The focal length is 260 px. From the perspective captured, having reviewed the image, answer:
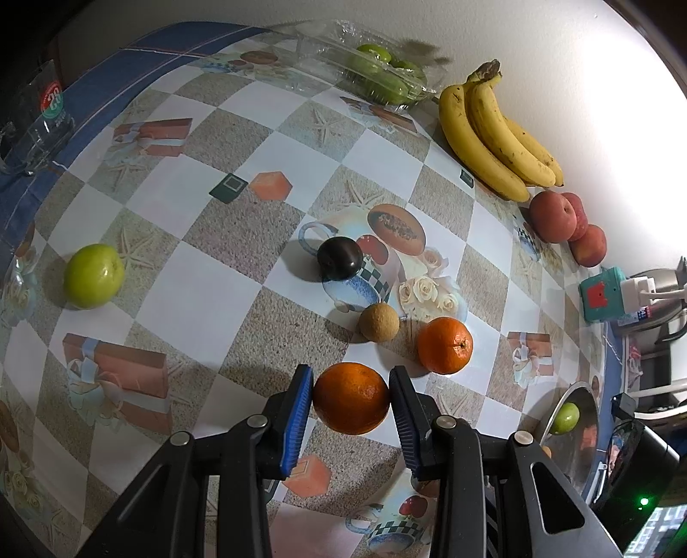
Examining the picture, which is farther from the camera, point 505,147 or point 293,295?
point 505,147

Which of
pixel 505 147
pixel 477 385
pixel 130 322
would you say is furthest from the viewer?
pixel 505 147

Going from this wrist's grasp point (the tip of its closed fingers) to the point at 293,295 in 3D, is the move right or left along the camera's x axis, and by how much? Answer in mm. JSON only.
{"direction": "left", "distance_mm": 34}

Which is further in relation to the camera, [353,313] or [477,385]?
[477,385]

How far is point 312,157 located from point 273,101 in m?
0.086

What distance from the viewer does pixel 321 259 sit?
162 millimetres

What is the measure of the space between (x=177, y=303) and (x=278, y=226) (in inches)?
3.34

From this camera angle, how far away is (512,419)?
0.203 metres

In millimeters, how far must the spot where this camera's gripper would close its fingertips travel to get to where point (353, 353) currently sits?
39

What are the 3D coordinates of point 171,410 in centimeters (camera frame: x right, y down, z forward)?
(-10.5, 6.5, 12.2)

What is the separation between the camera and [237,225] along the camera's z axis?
163 millimetres

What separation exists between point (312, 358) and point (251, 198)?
11.9 centimetres

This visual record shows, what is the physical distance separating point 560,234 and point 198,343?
1.340ft

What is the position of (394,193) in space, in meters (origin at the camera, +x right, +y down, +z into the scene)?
(0.040, -0.093, 0.211)

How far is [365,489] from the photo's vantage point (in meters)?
0.147

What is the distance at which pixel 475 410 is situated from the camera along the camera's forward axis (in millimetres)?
191

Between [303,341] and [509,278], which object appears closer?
[303,341]

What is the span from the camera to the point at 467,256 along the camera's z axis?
0.222 m

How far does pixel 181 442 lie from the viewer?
0.200ft

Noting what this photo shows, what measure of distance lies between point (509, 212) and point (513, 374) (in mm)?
195

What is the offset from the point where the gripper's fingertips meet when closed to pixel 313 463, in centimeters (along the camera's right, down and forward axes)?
(-2.1, 6.6, 1.2)

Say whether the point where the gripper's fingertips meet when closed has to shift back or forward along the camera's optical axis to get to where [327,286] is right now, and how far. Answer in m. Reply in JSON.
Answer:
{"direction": "forward", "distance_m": 0.044}

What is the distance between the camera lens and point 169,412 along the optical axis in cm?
12.2

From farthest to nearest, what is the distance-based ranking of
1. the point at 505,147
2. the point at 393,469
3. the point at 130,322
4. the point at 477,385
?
1. the point at 505,147
2. the point at 477,385
3. the point at 393,469
4. the point at 130,322

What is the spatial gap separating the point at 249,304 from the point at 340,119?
196 millimetres

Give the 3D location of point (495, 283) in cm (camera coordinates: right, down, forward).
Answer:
(14.3, -1.8, 22.8)

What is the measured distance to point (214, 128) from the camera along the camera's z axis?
17.0cm
